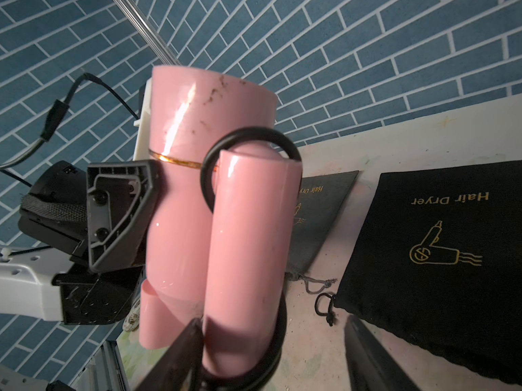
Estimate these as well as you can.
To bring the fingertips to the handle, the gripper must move 0.9 centimetres to the left, 3.4 centimetres up and 0.4 centimetres forward.
